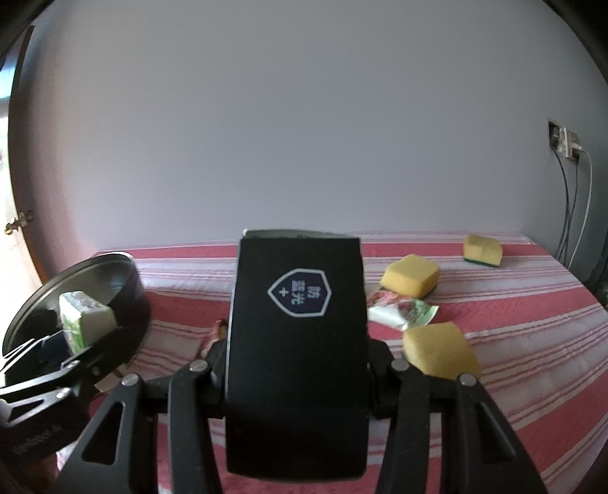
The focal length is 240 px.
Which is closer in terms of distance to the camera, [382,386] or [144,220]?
[382,386]

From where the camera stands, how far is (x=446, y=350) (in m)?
0.152

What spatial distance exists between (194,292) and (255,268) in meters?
0.277

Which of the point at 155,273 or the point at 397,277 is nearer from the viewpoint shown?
the point at 397,277

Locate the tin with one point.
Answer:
(125,270)

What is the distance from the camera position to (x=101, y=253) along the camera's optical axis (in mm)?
519

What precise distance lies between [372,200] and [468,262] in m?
0.204

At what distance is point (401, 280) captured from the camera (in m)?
0.249

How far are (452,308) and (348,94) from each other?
0.358 metres

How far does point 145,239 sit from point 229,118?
36.3 centimetres

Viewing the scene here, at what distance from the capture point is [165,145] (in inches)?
15.70

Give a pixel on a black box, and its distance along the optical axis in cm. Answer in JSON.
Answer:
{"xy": [297, 336], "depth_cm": 7.5}

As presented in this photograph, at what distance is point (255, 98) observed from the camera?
353 millimetres

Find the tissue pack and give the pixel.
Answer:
(85,319)

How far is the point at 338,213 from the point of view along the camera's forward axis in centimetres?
43.9

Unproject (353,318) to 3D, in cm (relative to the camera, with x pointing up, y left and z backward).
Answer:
(-2.5, -1.7, -8.0)

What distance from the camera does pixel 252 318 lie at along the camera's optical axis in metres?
0.077

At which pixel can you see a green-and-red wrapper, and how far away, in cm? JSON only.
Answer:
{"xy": [402, 311], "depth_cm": 22.0}

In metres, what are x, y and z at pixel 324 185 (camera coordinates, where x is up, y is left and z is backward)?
(0.110, -0.036, -0.418)

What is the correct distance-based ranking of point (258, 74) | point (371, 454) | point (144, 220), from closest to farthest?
point (371, 454) → point (258, 74) → point (144, 220)

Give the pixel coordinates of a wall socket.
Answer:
[565,143]

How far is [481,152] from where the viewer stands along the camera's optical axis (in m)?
0.351
